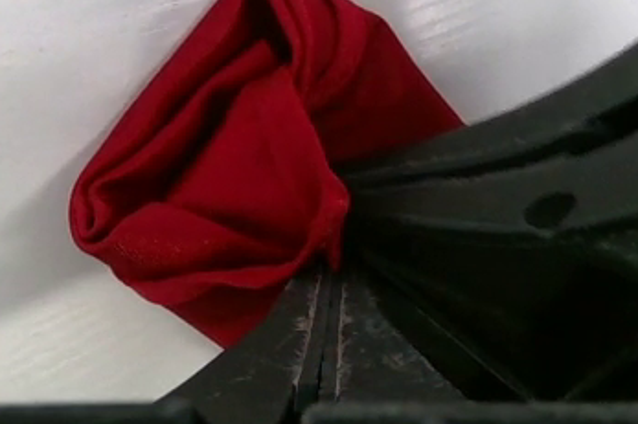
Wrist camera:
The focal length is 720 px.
**Question:** Actual length of the cloth, please. [m] Tell me briefly.
**Answer:** It comes to about 0.082 m.

**Question:** Work out how far the cloth is from the camera's viewpoint. [m] Tell me briefly.
**Answer:** It's 0.149 m away.

